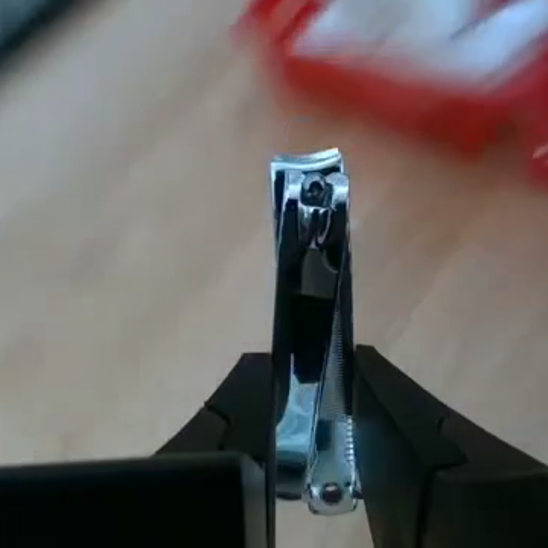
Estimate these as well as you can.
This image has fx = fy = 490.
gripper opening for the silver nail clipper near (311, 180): 1.5 centimetres
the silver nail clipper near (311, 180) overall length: 7.2 centimetres
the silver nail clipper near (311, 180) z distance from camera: 9.6 centimetres
